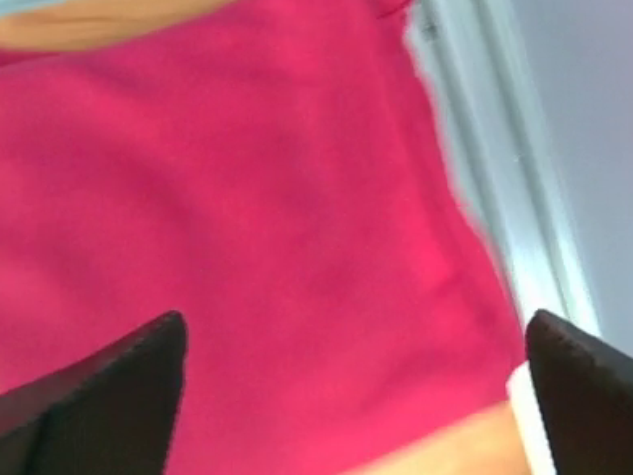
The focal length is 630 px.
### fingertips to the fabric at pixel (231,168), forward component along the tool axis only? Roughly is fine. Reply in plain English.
The gripper's remaining advance to be level with the fabric at pixel (231,168) is 0.12m.

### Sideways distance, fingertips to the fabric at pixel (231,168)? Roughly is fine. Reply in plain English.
Laterally, the fabric at pixel (231,168) lies away from the gripper tips by 0.06m left.

